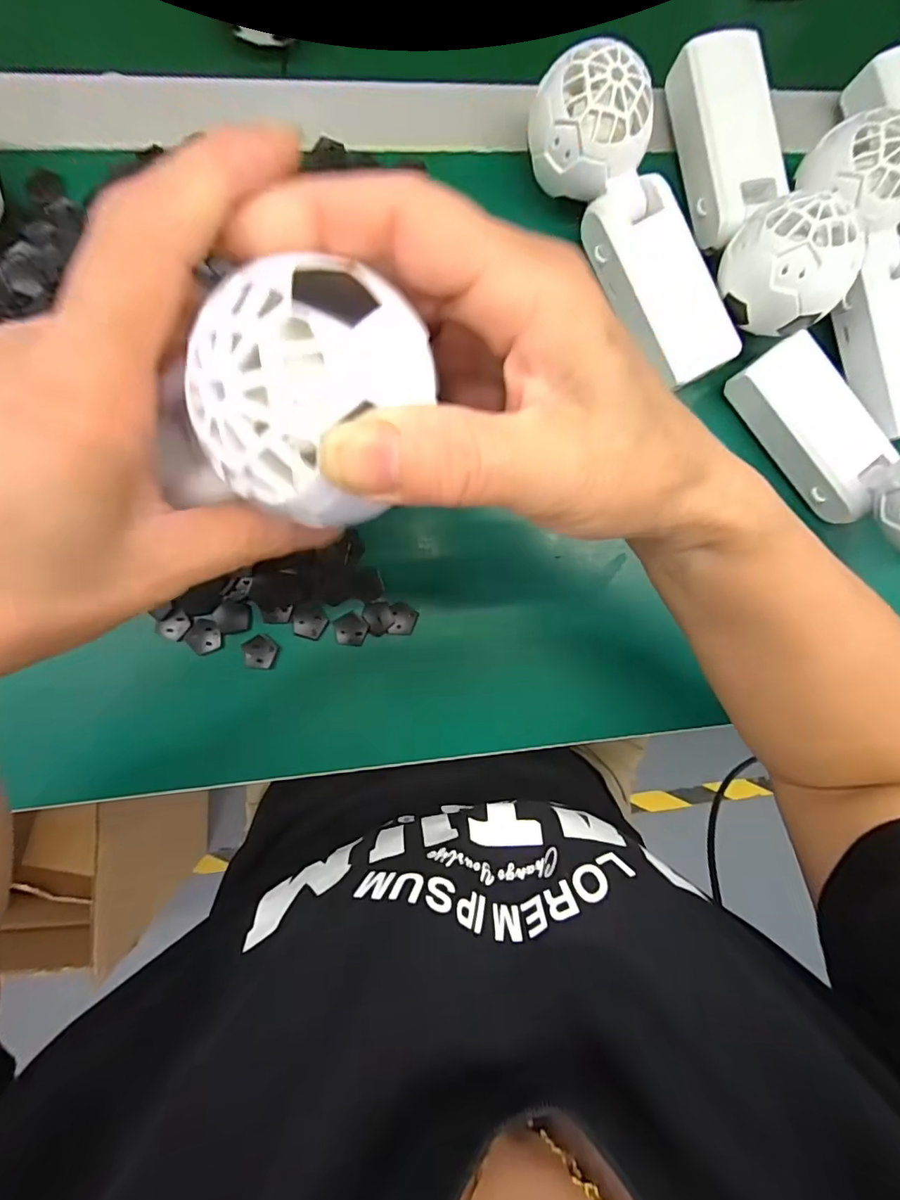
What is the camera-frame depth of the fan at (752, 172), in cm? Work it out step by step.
Opposite edges: (678, 54), (825, 317)
Real size parallel to the image plane ≈ 16.2 cm
Apparent size = sqrt((825 - 678)^2 + (317 - 54)^2) = 301 px
Focal length ≈ 510 px
Distance from the camera = focal length * real size / apparent size = 510 * 16.2 / 301 = 27.4 cm
